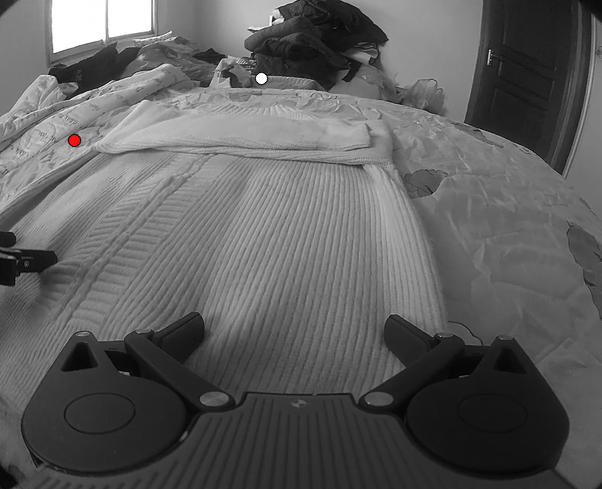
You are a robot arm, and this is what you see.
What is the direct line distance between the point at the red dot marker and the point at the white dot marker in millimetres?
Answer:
703 mm
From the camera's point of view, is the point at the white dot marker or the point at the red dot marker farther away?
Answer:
The point at the white dot marker
